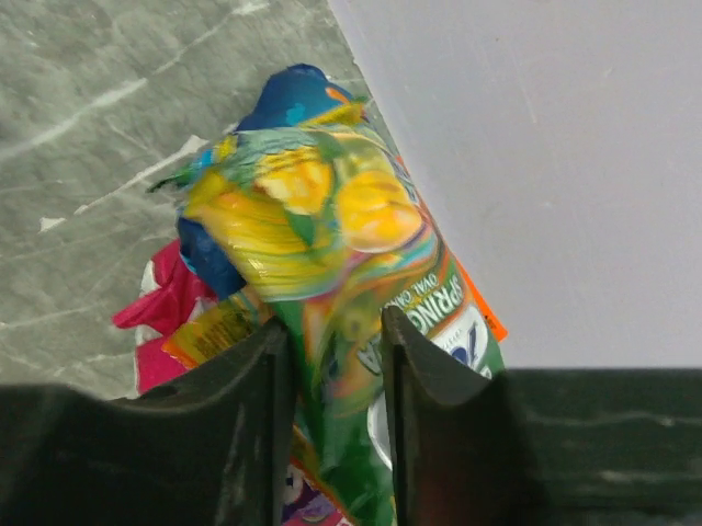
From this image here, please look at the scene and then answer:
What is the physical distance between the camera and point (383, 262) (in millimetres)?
144

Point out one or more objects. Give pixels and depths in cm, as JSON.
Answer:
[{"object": "green packet", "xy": [362, 285], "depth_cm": 13.8}, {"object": "back wall", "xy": [548, 163], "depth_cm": 31.6}]

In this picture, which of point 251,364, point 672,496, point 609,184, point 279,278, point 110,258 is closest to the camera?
point 672,496

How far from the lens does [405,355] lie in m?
0.096

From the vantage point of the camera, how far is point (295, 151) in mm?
146

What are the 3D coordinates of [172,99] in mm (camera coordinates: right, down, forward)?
(-103, -89, 237)

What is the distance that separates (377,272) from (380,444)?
5.3 cm

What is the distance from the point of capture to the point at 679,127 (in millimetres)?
256

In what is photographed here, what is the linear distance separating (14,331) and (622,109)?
1.140 feet

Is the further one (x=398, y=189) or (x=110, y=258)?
(x=110, y=258)

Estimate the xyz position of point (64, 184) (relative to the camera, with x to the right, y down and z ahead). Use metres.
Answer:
(-0.137, -0.035, 0.198)

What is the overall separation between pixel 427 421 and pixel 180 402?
3.8 centimetres

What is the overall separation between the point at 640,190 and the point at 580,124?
6.0 cm

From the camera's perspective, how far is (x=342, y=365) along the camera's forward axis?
0.431 feet

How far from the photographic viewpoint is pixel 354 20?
333 millimetres

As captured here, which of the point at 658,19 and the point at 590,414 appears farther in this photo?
the point at 658,19

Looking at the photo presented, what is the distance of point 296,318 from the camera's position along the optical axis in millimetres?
129

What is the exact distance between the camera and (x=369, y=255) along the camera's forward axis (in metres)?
0.141
